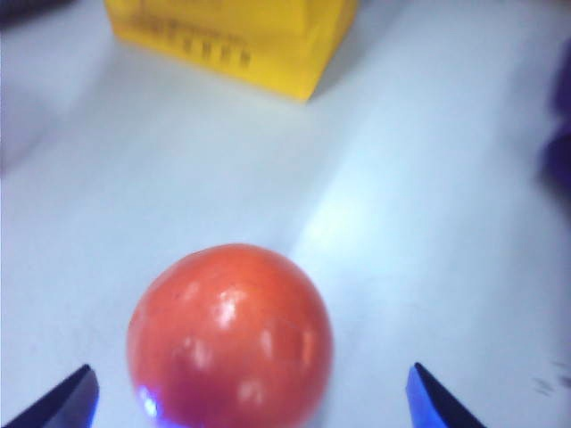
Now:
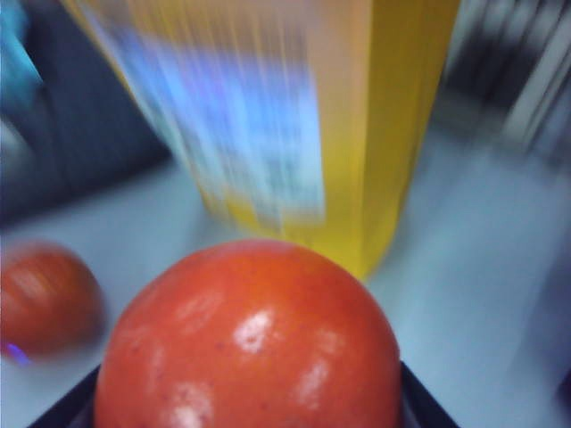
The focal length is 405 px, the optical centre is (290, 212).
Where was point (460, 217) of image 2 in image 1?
[412, 29]
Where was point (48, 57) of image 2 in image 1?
out of view
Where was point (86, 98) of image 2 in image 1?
out of view
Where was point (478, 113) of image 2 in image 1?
out of view
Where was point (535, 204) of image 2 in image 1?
[490, 13]
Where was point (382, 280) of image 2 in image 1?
[329, 96]
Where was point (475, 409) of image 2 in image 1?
[441, 209]
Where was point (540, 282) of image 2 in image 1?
[501, 83]
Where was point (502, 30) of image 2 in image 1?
out of view
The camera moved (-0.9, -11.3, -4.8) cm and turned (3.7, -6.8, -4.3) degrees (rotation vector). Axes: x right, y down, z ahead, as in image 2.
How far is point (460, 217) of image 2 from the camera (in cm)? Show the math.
Match in image 1: (412, 29)
Lens distortion: small
Corrected for the turn = (412, 29) rotated by (-3.7, 6.8, 4.3) degrees = (475, 64)
Parallax in y = 64 - 217 = -153 px
Pixels from centre = 64 - 212 = -148 px
Depth = (focal length * move down - pixels from centre * move ahead) / parallax = (405 * (-11.3) - (-148) * (-4.8)) / (-153) = (-4576.5 - 710.4) / (-153) = -5286.9 / (-153) = 34.6 cm
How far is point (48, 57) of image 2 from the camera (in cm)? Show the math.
Match in image 1: out of view, so can't triangulate
Depth: about 45.8 cm
